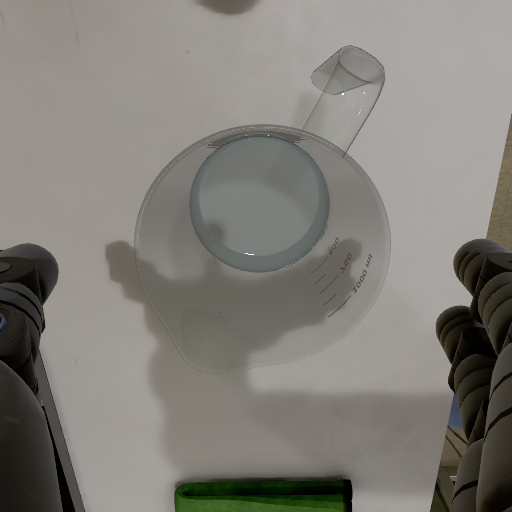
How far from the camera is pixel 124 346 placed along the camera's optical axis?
0.36 metres

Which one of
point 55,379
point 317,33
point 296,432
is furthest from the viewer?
point 296,432

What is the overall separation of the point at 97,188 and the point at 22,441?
10.76 inches

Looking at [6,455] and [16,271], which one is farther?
[16,271]

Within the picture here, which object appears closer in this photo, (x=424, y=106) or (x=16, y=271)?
(x=16, y=271)

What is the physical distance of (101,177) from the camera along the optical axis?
303 mm

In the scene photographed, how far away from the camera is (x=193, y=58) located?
272mm

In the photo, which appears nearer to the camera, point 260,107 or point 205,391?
point 260,107

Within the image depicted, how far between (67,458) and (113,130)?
0.36m

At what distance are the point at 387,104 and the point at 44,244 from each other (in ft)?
1.01

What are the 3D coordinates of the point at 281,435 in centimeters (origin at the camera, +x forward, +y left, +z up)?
(40.4, -2.8, -19.6)

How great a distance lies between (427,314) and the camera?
35.1 centimetres

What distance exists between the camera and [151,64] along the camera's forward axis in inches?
10.76

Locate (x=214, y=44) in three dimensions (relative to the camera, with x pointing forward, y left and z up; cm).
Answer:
(26.9, 3.0, 15.4)

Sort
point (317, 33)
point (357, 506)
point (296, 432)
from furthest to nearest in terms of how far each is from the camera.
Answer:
point (357, 506), point (296, 432), point (317, 33)

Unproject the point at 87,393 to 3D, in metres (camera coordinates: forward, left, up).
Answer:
(0.382, 0.174, -0.142)

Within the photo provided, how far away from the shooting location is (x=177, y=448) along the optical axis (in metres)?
0.41

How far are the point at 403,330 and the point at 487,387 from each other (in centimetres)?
26.0

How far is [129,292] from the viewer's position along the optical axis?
341 mm

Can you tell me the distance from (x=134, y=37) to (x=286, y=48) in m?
0.11

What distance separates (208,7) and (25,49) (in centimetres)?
13.7

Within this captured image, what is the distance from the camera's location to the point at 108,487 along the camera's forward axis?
0.43m

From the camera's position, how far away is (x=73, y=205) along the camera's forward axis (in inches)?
12.25
